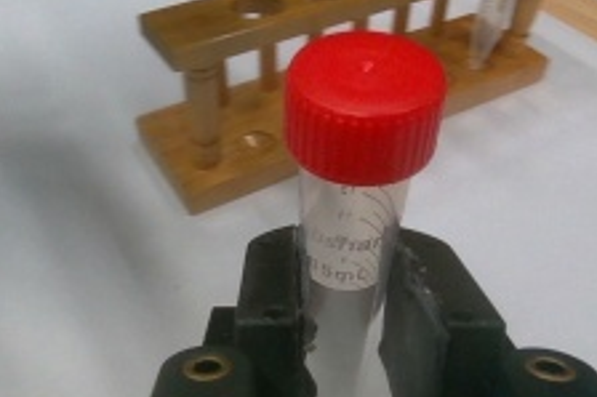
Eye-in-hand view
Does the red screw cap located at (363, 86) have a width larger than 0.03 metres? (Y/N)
N

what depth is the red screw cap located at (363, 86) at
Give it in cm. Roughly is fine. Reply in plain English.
From the viewpoint of this photo, the red screw cap located at (363, 86) is 6 centimetres away.

